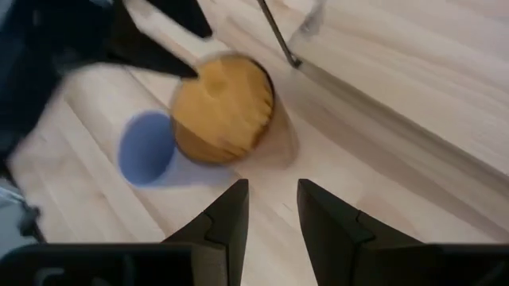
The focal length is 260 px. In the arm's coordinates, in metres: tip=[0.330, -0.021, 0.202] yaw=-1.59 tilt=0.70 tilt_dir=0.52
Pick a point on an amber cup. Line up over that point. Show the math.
Amber cup: at (222, 107)
Spot straight below the gripper: (334, 199)
Offset right in the image ≈ -0.050 m
Offset up in the image ≈ 0.058 m
Image right, in the arm's axes = (cos(yaw), sin(yaw)) = (cos(-1.59), sin(-1.59)) = (-0.019, -1.000)
Image up, in the arm's axes = (-sin(yaw), cos(yaw)) = (1.000, -0.019)
Move = offset right × image right + offset up × image up = -0.050 × (-0.019, -1.000) + 0.058 × (1.000, -0.019) = (0.059, 0.049) m
Target = tip + move = (0.330, -0.021) + (0.059, 0.049) = (0.389, 0.028) m
Distance to move = √(0.059² + 0.049²) = 0.077 m
Lined up before moving (within 0.02 m)? 0.077 ≥ 0.02, so no
